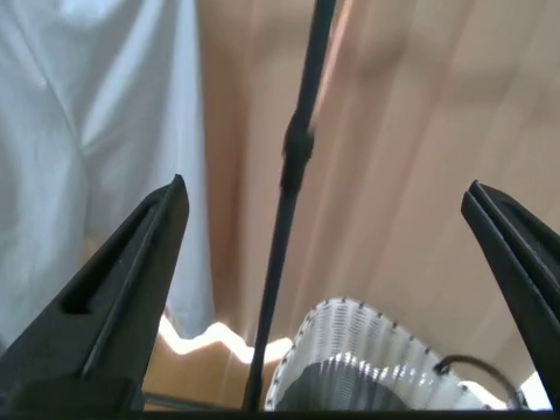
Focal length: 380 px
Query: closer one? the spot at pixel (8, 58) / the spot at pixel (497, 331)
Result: spot at pixel (8, 58)
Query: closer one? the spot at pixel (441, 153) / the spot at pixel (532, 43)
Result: spot at pixel (532, 43)
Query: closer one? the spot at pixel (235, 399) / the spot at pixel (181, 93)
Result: spot at pixel (181, 93)
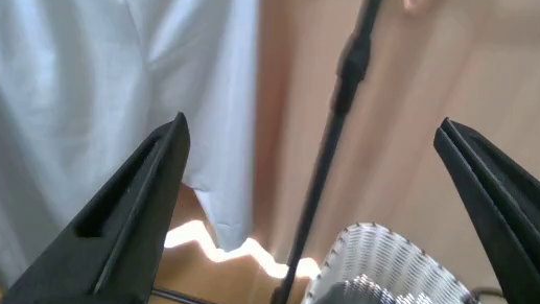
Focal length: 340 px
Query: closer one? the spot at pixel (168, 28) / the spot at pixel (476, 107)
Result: spot at pixel (168, 28)
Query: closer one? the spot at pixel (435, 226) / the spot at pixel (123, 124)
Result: spot at pixel (123, 124)
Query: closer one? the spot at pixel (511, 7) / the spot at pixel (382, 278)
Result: spot at pixel (511, 7)
